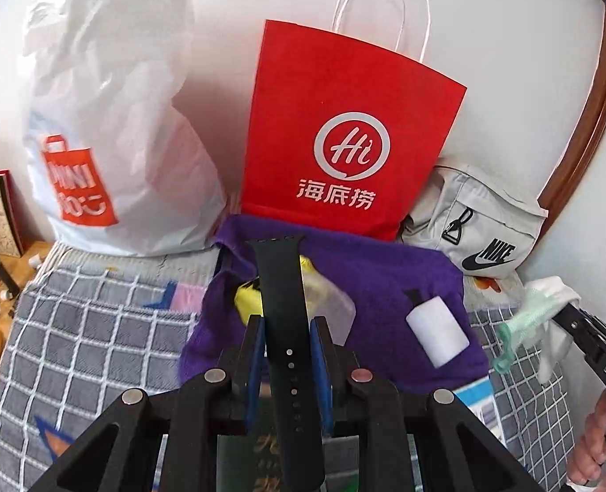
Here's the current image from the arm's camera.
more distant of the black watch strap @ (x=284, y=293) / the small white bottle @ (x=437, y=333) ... small white bottle
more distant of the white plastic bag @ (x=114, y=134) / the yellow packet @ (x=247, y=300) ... yellow packet
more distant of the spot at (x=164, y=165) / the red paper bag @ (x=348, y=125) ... red paper bag @ (x=348, y=125)
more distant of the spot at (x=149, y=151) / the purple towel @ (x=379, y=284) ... purple towel @ (x=379, y=284)
